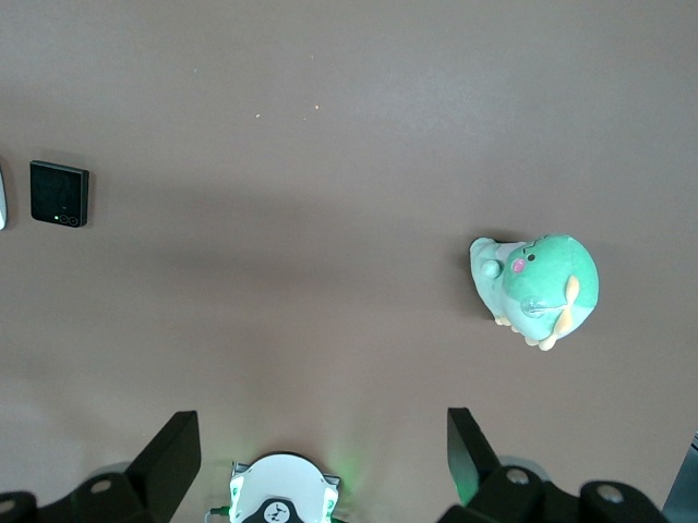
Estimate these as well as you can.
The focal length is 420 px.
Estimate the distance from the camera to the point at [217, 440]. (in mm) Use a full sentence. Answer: In this image, the depth of the point at [217, 440] is roughly 723 mm.
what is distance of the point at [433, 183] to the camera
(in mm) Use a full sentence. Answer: The picture puts the point at [433, 183] at a depth of 592 mm.
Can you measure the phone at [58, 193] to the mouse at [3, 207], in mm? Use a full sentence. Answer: In the real scene, the phone at [58, 193] and the mouse at [3, 207] are separated by 93 mm, point to point.
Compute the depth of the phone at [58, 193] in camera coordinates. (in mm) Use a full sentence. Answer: The distance between the camera and the phone at [58, 193] comes out to 590 mm.
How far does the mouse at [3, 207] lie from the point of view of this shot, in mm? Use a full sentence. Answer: The z-distance from the camera to the mouse at [3, 207] is 605 mm.
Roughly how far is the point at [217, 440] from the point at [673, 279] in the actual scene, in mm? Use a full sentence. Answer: The point at [217, 440] and the point at [673, 279] sit about 772 mm from each other.
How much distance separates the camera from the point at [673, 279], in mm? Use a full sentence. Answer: The z-distance from the camera to the point at [673, 279] is 625 mm.
